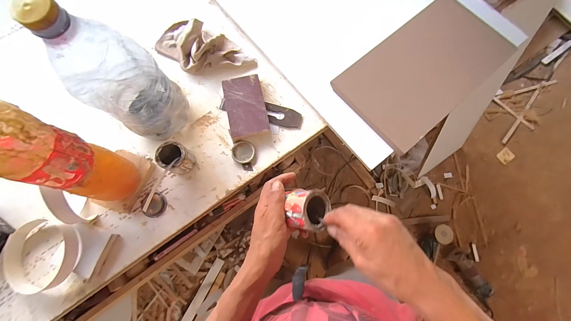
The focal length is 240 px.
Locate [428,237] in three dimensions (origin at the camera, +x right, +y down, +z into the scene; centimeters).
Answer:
(68.2, 36.6, 115.8)

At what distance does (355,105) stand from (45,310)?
690 millimetres

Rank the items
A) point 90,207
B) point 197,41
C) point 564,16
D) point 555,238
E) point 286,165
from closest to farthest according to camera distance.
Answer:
point 90,207, point 197,41, point 286,165, point 555,238, point 564,16

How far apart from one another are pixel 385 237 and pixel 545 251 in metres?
1.563

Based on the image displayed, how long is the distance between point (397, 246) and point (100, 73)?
1.572 feet

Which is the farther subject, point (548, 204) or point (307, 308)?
point (548, 204)

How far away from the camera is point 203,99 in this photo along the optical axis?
0.532 m

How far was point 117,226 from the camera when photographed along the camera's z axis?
1.496ft

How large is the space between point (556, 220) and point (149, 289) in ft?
6.605

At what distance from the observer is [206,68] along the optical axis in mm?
537

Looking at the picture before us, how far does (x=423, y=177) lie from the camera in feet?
4.193

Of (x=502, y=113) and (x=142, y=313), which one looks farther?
(x=502, y=113)

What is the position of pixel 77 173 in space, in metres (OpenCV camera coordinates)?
(-0.278, 0.017, 0.324)

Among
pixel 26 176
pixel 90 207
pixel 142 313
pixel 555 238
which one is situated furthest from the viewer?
pixel 555 238

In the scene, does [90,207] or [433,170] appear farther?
[433,170]

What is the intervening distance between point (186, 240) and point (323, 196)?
1.566 feet

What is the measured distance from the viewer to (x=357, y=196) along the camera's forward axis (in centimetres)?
125.9

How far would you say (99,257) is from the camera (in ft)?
1.422

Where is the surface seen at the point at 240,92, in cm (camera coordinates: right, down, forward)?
(-9.4, -14.3, 51.2)

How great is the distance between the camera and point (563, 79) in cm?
141.6

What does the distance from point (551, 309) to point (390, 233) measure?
5.207 feet

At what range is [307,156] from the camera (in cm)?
125.5

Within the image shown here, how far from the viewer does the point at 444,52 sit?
538mm
